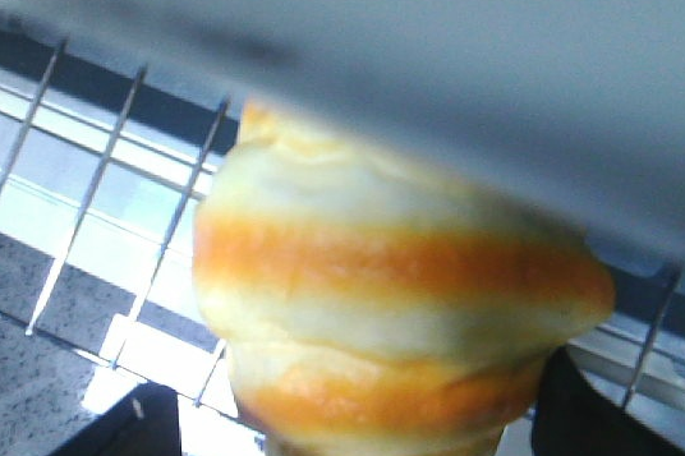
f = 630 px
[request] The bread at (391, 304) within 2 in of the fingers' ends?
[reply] yes
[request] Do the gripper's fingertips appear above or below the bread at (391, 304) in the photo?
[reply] below
